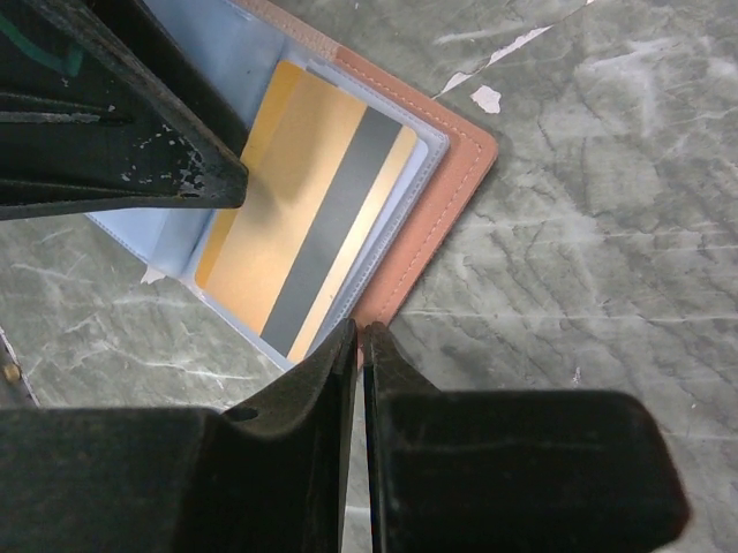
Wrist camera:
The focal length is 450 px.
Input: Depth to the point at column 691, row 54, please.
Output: 11 cm
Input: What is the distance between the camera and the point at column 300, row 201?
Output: 15 cm
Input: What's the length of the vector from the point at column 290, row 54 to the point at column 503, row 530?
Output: 15 cm
